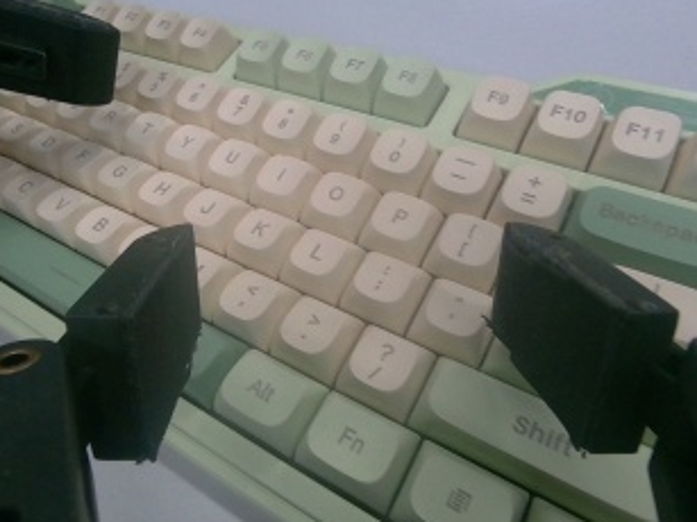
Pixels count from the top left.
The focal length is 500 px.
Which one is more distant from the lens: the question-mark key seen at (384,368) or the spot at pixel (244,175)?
the spot at pixel (244,175)

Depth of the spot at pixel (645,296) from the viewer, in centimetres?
around 7.1 cm

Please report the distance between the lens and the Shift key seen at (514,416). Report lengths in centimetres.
around 10.2 cm

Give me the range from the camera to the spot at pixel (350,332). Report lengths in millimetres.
around 116 mm

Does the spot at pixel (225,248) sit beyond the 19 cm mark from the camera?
no

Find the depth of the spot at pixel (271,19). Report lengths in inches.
around 10.0 in

